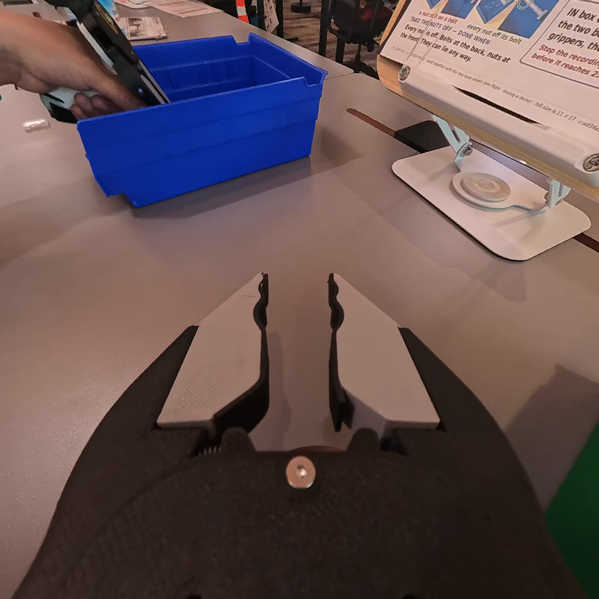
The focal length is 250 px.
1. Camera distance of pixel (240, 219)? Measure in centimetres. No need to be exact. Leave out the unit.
31
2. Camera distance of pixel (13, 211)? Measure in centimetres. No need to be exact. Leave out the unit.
31
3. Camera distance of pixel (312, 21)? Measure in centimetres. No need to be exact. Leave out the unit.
400
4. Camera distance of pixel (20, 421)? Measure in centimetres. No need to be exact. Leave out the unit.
18
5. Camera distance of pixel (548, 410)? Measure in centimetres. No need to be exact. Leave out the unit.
20
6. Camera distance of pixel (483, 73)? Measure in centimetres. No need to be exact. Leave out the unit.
22
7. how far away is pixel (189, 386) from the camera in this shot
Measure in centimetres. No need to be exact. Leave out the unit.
7
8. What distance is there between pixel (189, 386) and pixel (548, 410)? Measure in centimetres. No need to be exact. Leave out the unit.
27
